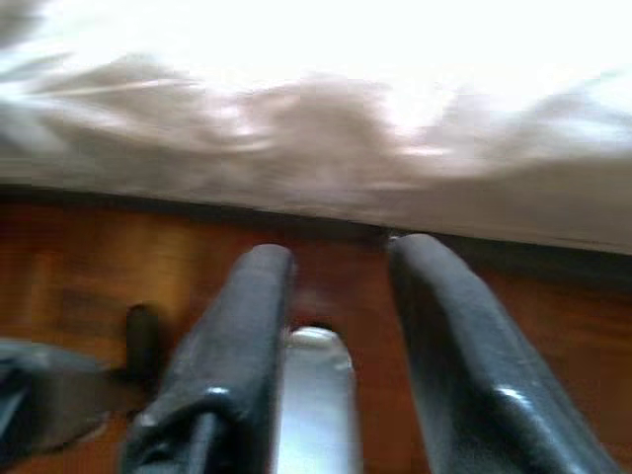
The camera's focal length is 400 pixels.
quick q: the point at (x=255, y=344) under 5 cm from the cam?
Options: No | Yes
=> No
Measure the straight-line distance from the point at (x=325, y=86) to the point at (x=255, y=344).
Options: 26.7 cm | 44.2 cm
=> 26.7 cm
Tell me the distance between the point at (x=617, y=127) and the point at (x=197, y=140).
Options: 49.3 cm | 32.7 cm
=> 32.7 cm
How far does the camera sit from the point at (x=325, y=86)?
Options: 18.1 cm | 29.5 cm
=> 29.5 cm
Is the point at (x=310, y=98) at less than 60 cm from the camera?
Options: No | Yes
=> Yes
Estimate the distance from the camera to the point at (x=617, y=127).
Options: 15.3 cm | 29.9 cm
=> 29.9 cm
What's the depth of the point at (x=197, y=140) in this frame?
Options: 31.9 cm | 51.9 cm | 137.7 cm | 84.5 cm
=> 31.9 cm
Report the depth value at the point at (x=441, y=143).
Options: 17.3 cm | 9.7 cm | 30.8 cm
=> 30.8 cm
